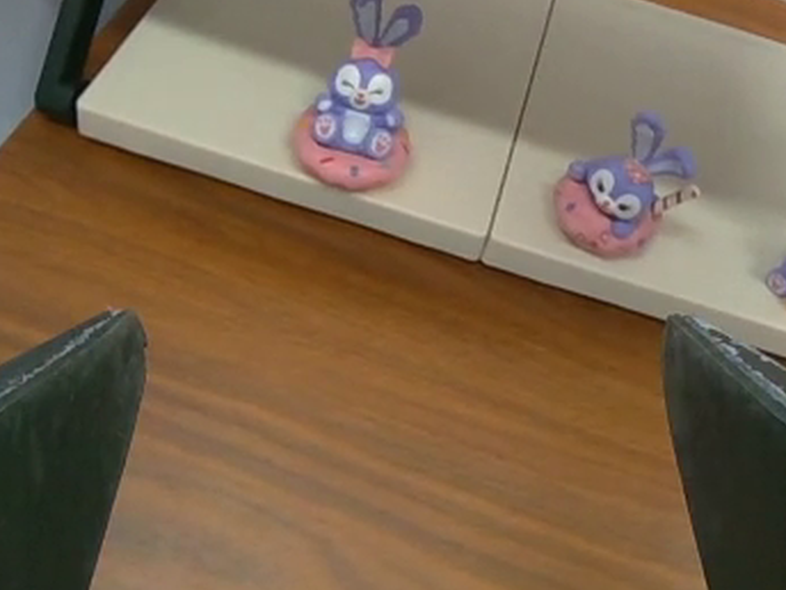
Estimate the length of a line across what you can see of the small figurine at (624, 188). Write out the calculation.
Actual span ≈ 6.8 cm
Opposite edges: (571, 240), (667, 148)
Apparent span = √((667 - 571)² + (240 - 148)²) = 133 px
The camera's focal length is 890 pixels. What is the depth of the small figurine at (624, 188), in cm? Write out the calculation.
Distance from the camera = focal length · actual span / apparent span = 890 · 6.8 / 133 = 45.5 cm
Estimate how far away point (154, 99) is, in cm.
47.8
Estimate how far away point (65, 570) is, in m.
0.116
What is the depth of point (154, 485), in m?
0.380
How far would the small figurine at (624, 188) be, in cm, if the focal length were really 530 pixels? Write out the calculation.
Distance from the camera = focal length · actual span / apparent span = 530 · 6.8 / 133 = 27.1 cm
